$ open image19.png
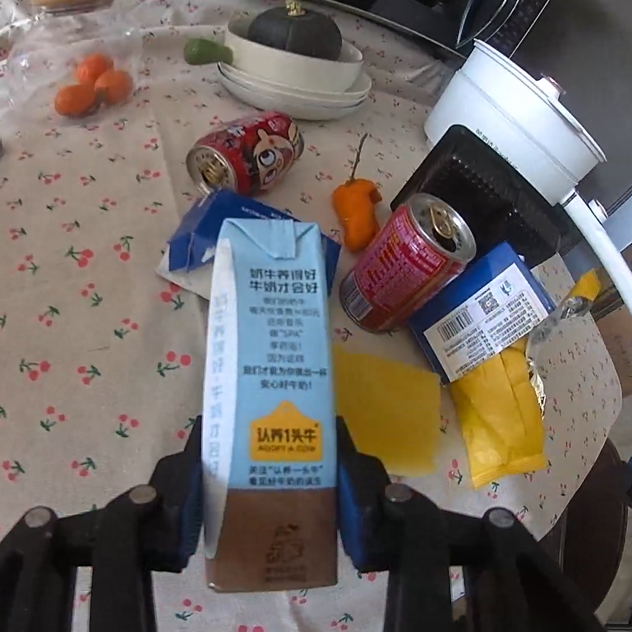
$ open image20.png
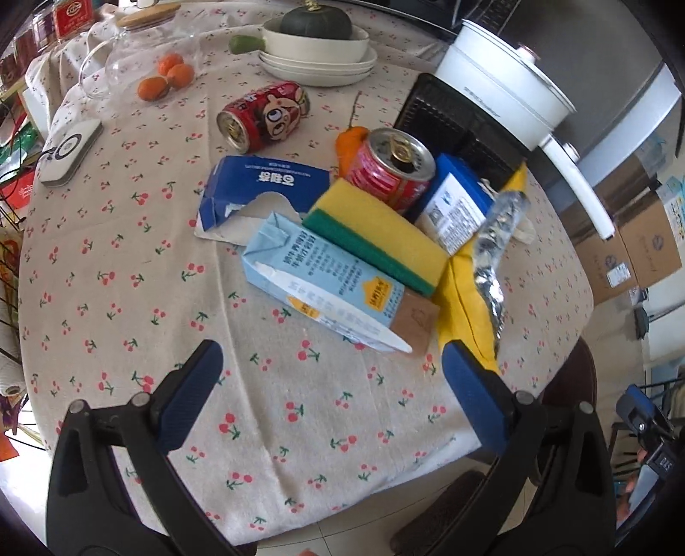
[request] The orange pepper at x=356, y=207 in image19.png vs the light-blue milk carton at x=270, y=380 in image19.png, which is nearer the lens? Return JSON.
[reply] {"answer": "light-blue milk carton"}
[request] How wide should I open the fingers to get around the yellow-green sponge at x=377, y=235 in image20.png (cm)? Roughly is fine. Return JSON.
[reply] {"answer_cm": 3}
